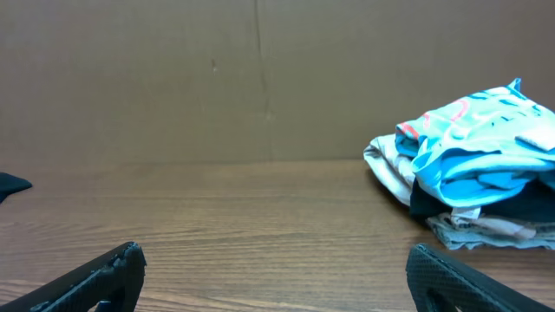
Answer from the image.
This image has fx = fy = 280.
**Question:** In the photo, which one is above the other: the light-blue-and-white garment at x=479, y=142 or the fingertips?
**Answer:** the light-blue-and-white garment at x=479, y=142

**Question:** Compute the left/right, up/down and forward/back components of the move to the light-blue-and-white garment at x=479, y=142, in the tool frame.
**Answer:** right: 21.5 cm, down: 4.0 cm, forward: 20.4 cm

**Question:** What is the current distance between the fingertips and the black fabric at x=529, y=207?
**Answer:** 33.2 cm

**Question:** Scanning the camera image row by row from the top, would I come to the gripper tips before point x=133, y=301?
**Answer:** yes

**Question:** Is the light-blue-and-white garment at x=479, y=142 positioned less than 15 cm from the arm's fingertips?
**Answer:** no

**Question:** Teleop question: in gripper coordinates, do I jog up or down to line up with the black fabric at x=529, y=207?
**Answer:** down

